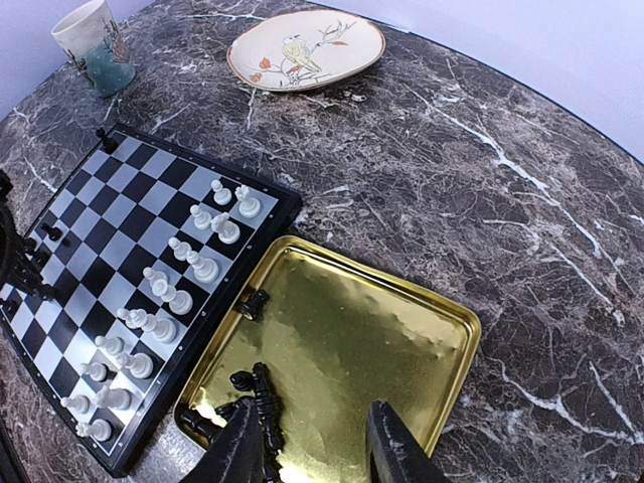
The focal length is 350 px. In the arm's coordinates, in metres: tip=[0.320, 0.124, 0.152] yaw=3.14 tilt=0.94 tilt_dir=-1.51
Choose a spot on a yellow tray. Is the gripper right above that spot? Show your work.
Yellow tray: pixel (349, 336)
Where the gripper would land: (334, 414)
Gap right in the picture: about 0.012 m
Gap up in the picture: about 0.056 m
Picture right, in the arm's axes = (cos(yaw), sin(yaw)) = (cos(3.14), sin(3.14)) = (-1.000, 0.002)
Picture up, in the arm's axes = (-sin(yaw), cos(yaw)) = (-0.002, -1.000)
Move = gap right * picture right + gap up * picture up = 0.012 * (-1.000, 0.002) + 0.056 * (-0.002, -1.000) = (-0.012, -0.056) m
Target = tip + move = (0.320, 0.124) + (-0.012, -0.056) = (0.308, 0.068) m
Length of the move = sqrt((-0.012)^2 + (-0.056)^2) = 0.057 m
Lined up (within 0.02 m)? 0.057 >= 0.02, so no
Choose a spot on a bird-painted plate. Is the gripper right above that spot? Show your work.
Bird-painted plate: pixel (300, 50)
Where the gripper would land: (334, 414)
Gap right in the picture: about -0.028 m
Gap up in the picture: about 0.410 m
Picture right, in the arm's axes = (cos(yaw), sin(yaw)) = (cos(3.14), sin(3.14)) = (-1.000, 0.002)
Picture up, in the arm's axes = (-sin(yaw), cos(yaw)) = (-0.002, -1.000)
Move = gap right * picture right + gap up * picture up = -0.028 * (-1.000, 0.002) + 0.410 * (-0.002, -1.000) = (0.027, -0.410) m
Target = tip + move = (0.320, 0.124) + (0.027, -0.410) = (0.347, -0.286) m
Length of the move = sqrt(0.027^2 + (-0.410)^2) = 0.411 m
Lined up (within 0.02 m)? 0.411 >= 0.02, so no
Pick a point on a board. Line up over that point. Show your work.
Board: pixel (124, 201)
Where the gripper would land: (334, 414)
Gap right in the picture: about -0.202 m
Gap up in the picture: about 0.185 m
Picture right, in the arm's axes = (cos(yaw), sin(yaw)) = (cos(3.14), sin(3.14)) = (-1.000, 0.002)
Picture up, in the arm's axes = (-sin(yaw), cos(yaw)) = (-0.002, -1.000)
Move = gap right * picture right + gap up * picture up = -0.202 * (-1.000, 0.002) + 0.185 * (-0.002, -1.000) = (0.202, -0.185) m
Target = tip + move = (0.320, 0.124) + (0.202, -0.185) = (0.522, -0.061) m
Length of the move = sqrt(0.202^2 + (-0.185)^2) = 0.274 m
Lined up before the move (within 0.02 m)? 0.274 >= 0.02, so no
